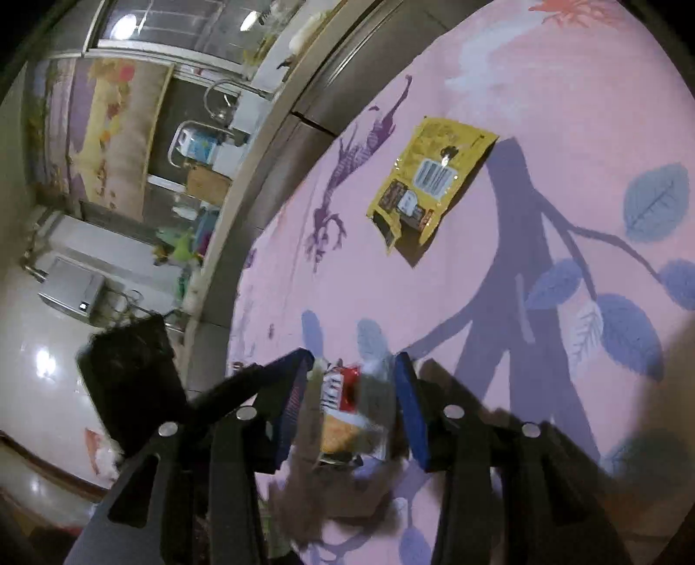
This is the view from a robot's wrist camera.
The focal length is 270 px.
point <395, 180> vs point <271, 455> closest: point <271, 455>
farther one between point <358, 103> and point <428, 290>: point <358, 103>
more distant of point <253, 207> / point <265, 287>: point <253, 207>
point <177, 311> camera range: 1457 millimeters
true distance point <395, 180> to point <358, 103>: 454 millimeters
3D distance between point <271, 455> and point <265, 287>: 452 millimeters
